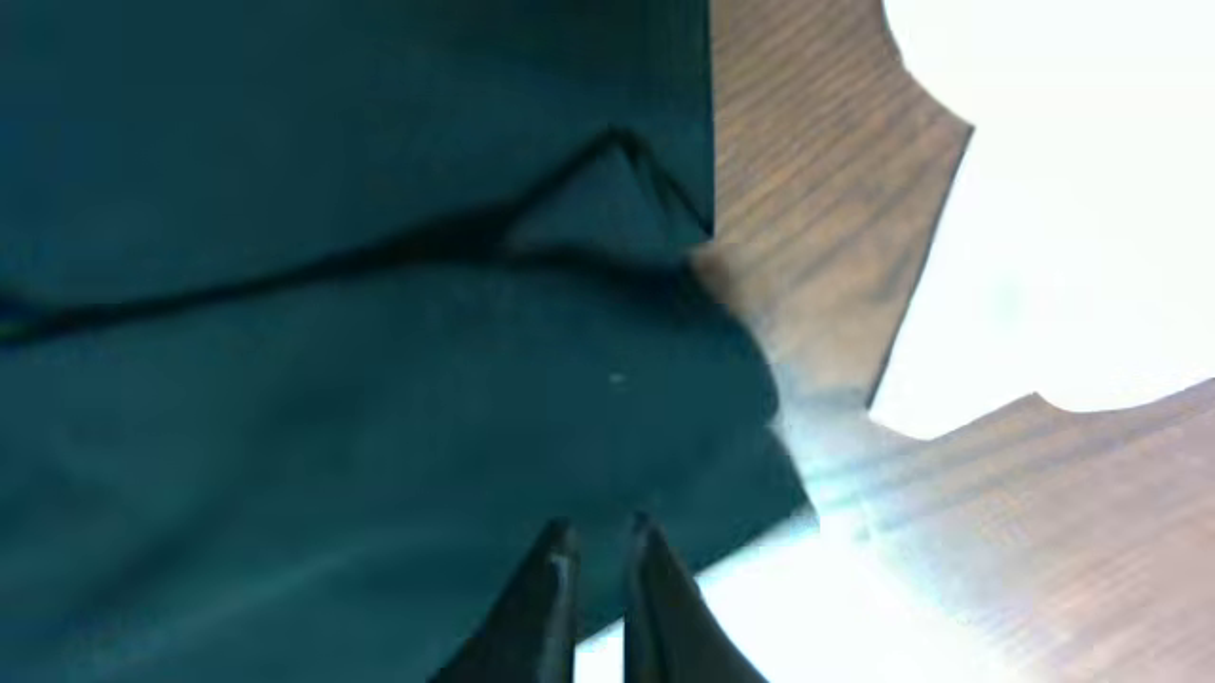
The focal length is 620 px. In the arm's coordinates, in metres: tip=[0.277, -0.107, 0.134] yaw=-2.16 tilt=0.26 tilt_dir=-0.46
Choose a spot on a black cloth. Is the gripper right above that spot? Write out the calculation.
Black cloth: at (344, 342)
Spot straight below the gripper: (616, 368)
Gap right in the image ≈ -0.106 m
Gap up in the image ≈ 0.007 m
Image right, in the arm's axes = (cos(yaw), sin(yaw)) = (cos(-2.16), sin(-2.16)) = (-0.556, -0.831)
Image up, in the arm's axes = (-sin(yaw), cos(yaw)) = (0.831, -0.556)
Move = gap right * image right + gap up * image up = -0.106 * (-0.556, -0.831) + 0.007 * (0.831, -0.556) = (0.065, 0.084) m
New position = tip + move = (0.277, -0.107) + (0.065, 0.084) = (0.342, -0.023) m
Length of the move = sqrt(0.065^2 + 0.084^2) = 0.106 m
Lined up (within 0.02 m)? 0.106 >= 0.02, so no
